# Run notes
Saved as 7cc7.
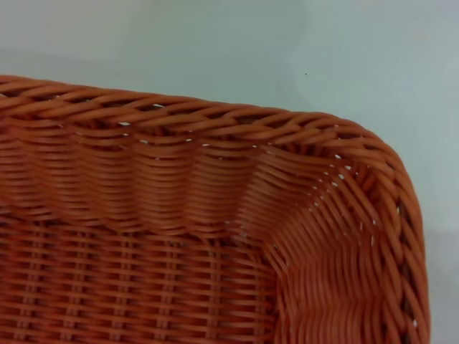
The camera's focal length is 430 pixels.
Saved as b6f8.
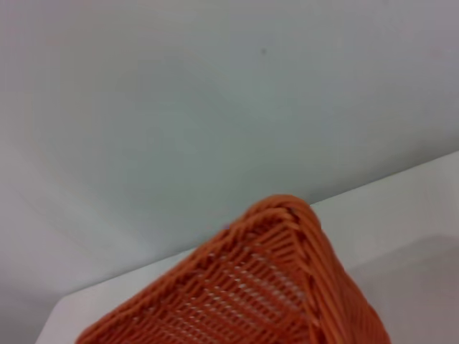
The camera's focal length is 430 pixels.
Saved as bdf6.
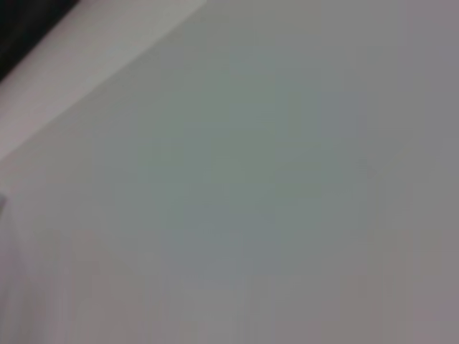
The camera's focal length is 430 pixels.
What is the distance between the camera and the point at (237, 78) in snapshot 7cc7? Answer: 257 millimetres
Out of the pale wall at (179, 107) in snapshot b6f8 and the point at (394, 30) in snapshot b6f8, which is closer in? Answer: the point at (394, 30) in snapshot b6f8
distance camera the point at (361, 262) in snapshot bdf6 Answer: 252 millimetres
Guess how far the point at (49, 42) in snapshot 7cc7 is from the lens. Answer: 249 millimetres
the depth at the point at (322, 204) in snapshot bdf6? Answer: 269 millimetres
